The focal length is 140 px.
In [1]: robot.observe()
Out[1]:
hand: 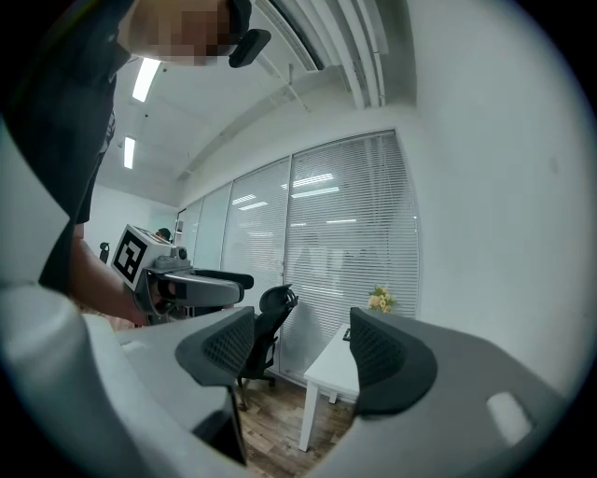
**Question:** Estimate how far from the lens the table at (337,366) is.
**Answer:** 0.48 m

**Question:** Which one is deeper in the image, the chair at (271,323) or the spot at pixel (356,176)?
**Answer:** the spot at pixel (356,176)

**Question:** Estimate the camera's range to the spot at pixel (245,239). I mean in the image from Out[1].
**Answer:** 1.73 m

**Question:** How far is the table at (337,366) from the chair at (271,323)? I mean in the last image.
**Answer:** 0.53 m

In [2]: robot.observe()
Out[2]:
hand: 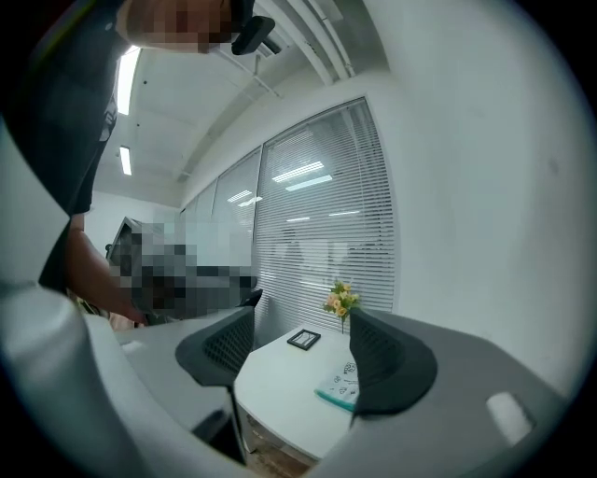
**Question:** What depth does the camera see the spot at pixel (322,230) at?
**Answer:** 0.91 m

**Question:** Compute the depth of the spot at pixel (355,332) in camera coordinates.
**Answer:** 0.08 m

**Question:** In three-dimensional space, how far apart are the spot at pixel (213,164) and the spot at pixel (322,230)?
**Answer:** 2.77 m

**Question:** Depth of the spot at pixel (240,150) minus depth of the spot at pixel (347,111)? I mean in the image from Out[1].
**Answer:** 0.99 m

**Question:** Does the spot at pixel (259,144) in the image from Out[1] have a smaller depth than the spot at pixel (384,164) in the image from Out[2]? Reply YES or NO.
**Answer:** NO

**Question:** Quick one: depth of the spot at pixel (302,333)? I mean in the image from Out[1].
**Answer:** 1.14 m

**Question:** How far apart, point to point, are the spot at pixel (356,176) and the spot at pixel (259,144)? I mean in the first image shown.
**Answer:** 1.68 m

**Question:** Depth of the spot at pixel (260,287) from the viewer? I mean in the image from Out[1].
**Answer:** 1.47 m

